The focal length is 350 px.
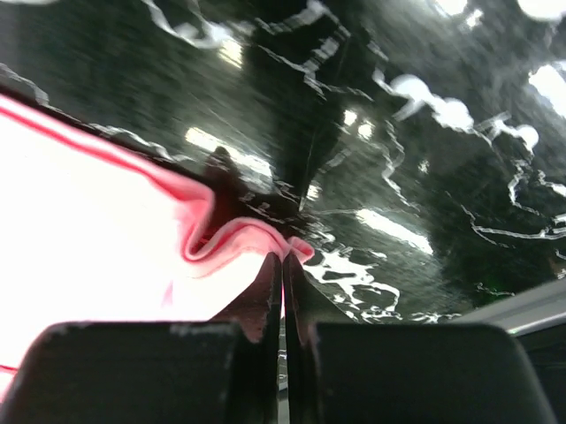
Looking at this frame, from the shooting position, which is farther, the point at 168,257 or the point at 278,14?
the point at 168,257

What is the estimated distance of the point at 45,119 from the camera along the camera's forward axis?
4.40 inches

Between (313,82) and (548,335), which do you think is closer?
(313,82)

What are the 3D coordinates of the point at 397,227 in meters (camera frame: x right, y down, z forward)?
(0.047, 0.005, 0.147)

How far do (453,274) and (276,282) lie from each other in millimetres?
108

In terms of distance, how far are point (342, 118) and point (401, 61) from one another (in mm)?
23

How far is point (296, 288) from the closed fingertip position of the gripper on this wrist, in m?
0.048

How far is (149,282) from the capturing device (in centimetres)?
18.6

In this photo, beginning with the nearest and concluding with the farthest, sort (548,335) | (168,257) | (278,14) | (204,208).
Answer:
(278,14) → (204,208) → (168,257) → (548,335)

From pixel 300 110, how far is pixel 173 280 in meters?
0.120

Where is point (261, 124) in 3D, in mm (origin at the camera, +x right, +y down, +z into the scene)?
(-8, -29, 110)

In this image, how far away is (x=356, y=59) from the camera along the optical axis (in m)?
0.092

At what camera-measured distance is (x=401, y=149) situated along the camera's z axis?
4.52 inches

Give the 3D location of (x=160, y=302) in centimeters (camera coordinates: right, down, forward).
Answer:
(-7.4, 5.1, 20.4)

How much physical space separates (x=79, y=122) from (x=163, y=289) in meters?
0.106

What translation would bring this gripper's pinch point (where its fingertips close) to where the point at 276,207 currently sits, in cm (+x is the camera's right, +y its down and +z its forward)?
(-0.2, -2.3, -0.8)

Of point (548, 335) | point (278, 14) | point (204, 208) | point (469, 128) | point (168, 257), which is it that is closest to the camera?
point (278, 14)

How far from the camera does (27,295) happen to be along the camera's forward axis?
213 millimetres

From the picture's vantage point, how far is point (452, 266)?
0.168m

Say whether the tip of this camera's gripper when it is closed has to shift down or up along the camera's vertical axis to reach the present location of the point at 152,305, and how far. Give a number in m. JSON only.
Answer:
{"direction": "down", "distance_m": 0.034}

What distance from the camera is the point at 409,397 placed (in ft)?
0.098

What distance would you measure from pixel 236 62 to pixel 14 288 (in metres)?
0.206

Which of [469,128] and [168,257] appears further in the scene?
[168,257]

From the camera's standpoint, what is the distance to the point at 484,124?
0.106 m

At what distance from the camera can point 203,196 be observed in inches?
5.34

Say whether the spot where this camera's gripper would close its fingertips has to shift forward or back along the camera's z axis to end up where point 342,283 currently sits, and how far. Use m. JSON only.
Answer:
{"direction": "forward", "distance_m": 0.037}

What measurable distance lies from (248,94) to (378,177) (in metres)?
0.055
